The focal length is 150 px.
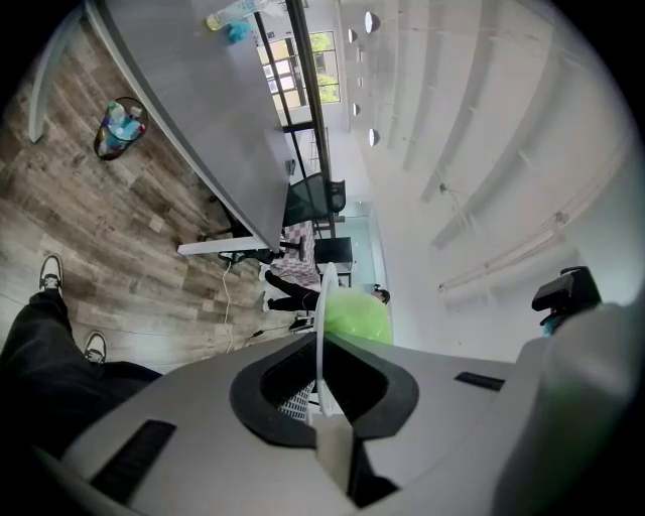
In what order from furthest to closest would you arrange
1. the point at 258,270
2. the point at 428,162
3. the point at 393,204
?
the point at 393,204 → the point at 428,162 → the point at 258,270

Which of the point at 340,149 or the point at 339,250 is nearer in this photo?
the point at 339,250

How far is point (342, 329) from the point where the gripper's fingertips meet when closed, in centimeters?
0.9

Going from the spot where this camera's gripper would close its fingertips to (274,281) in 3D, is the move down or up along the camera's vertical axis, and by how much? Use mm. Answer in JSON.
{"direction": "down", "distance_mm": 200}

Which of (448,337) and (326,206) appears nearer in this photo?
(326,206)

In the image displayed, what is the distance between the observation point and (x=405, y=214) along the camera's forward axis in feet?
12.124

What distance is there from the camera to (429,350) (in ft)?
8.872

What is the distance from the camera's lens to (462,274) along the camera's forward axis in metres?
2.235

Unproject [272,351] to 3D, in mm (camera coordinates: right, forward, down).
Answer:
(-27, 75, 52)

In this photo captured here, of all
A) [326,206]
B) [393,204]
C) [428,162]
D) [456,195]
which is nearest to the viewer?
[326,206]

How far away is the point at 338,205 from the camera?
131.5 centimetres

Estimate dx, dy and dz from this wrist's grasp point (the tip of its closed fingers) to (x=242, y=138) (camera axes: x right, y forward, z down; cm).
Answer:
(-27.1, 29.0, -45.7)

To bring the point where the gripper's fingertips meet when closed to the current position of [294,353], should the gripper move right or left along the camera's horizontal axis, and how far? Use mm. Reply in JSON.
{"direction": "left", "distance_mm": 23}

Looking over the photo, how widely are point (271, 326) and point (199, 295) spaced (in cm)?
118.9

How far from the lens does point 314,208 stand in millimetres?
1299

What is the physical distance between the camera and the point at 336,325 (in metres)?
0.112

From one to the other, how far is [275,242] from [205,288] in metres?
0.708

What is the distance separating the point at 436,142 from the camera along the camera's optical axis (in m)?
2.374

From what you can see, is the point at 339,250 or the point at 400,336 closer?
the point at 339,250

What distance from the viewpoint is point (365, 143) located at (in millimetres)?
4550

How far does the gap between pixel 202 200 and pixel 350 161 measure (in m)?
5.057

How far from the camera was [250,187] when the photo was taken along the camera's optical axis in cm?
47.5

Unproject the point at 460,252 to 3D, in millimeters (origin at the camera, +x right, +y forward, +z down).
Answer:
(2730, 2378, -118)

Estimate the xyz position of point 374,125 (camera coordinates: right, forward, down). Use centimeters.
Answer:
(196.1, 436.0, -488.2)

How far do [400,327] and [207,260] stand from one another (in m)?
3.625

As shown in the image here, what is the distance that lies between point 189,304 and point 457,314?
13.007 feet

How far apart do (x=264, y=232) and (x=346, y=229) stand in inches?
163.23
